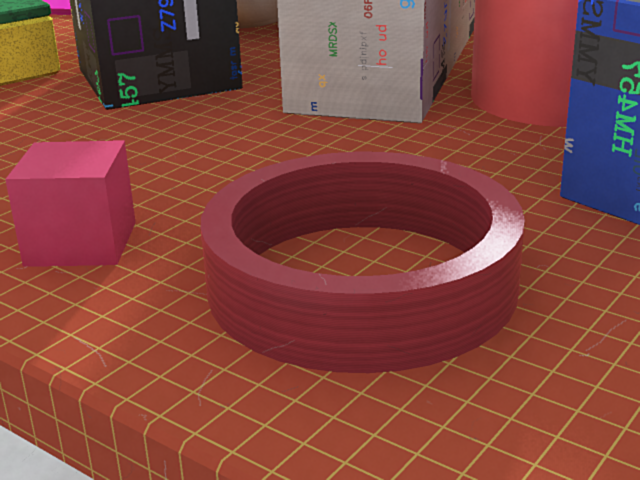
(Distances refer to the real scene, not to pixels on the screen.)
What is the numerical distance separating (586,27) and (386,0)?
0.343ft

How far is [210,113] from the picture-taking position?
0.427 meters

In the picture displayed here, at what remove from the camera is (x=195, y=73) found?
0.444 metres

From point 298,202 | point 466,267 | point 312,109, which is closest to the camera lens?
point 466,267

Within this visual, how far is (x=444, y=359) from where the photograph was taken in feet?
0.819

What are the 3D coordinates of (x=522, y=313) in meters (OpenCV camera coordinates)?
(0.058, 0.021, 0.269)

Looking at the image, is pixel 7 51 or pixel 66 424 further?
pixel 7 51

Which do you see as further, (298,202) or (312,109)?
(312,109)

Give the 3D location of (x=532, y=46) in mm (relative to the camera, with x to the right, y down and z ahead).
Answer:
(87, -79, 389)

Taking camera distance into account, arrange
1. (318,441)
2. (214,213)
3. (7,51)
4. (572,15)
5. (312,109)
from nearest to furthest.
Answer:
1. (318,441)
2. (214,213)
3. (572,15)
4. (312,109)
5. (7,51)

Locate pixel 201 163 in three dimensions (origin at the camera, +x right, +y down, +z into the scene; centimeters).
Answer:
(-4.7, -3.0, 37.5)

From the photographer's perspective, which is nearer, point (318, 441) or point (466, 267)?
point (318, 441)

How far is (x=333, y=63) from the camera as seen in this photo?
0.406 meters

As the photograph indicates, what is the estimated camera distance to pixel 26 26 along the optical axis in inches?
18.42

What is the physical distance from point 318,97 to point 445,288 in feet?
0.636

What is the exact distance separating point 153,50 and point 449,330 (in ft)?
0.794

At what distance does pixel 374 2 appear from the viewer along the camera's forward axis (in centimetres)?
38.9

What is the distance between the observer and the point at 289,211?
310 millimetres

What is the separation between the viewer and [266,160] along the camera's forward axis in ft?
1.234

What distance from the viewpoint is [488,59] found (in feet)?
1.339

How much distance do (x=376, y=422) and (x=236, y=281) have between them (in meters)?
0.054

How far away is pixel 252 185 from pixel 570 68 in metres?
0.163

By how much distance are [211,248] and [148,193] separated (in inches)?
3.95
